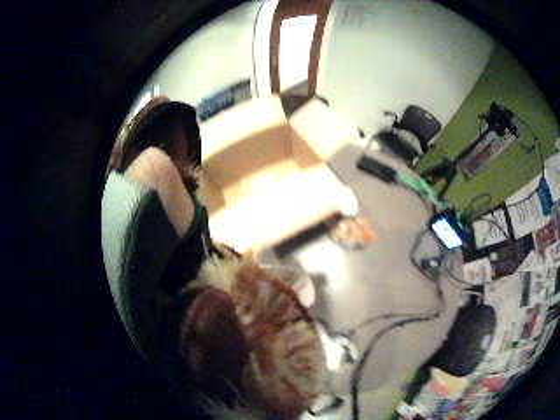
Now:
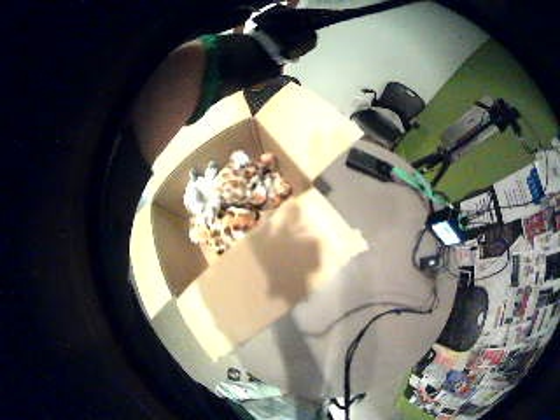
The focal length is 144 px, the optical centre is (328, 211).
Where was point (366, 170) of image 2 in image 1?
[374, 172]
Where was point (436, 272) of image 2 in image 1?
[437, 273]
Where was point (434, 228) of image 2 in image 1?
[434, 227]
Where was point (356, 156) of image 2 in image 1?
[365, 160]
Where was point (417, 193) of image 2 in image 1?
[420, 196]
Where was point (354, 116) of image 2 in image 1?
[375, 136]
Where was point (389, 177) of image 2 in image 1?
[393, 180]
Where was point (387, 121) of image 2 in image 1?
[405, 142]
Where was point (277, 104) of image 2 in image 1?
[305, 113]
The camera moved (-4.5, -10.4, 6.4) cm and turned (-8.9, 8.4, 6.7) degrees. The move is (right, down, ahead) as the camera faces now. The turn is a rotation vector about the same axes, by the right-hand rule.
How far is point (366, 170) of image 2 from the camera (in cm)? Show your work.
In image 1: (374, 172)
Lens distortion: small
With the camera's turn undone = (374, 172) rotated by (8.9, -8.4, -6.7) degrees = (347, 144)
Shift in y = 144 - 170 = -26 px
Pixels from centre = 144 - 211 = -67 px
Depth = (focal length * move down - pixels from centre * move ahead) / shift = (144 * (-10.4) - (-67) * 6.4) / (-26) = (-1497.6 - (-428.8)) / (-26) = -1068.8 / (-26) = 41.1 cm
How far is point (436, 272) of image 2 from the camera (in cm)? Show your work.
In image 1: (437, 273)
Lens distortion: too large to triangulate
Depth ~ 36.2 cm
